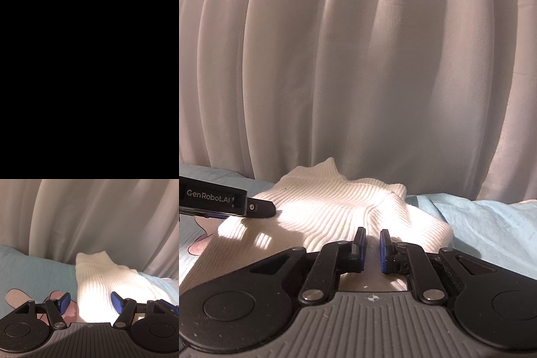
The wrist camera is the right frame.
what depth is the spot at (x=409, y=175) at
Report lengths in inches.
15.9 in.

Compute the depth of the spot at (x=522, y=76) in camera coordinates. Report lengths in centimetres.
25.1 cm.

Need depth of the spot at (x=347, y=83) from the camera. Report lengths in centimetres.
33.8 cm.

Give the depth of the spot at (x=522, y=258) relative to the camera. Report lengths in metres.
0.166 m.

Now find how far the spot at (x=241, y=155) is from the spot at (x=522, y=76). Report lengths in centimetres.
64.1 cm.

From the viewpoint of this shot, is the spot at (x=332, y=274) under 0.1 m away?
Yes.

